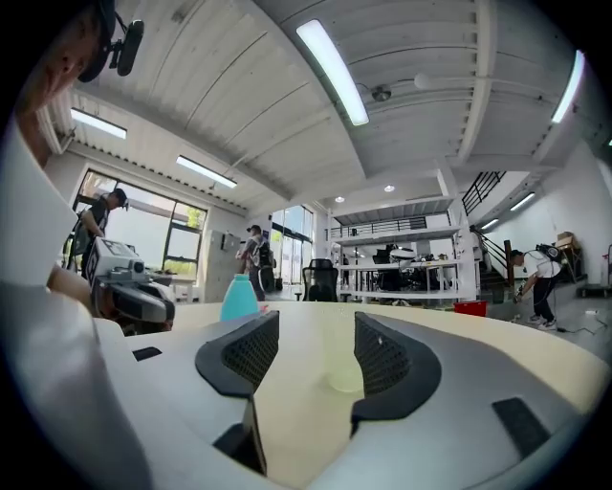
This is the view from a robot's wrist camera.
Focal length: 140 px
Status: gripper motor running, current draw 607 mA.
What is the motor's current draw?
607 mA
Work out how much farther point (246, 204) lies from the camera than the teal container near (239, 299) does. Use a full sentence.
The offset in depth of point (246, 204) relative to the teal container near (239, 299) is 4.03m.
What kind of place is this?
It is a large indoor workspace with a white ceiling, big windows and shelving.
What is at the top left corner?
It is part of a person's face, with a dark cap and a device attached to it.
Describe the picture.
A fisheye view from a gripper shows a pale table with a teal bottle on it, and several people working in a large room with shelves, windows and ceiling lights.
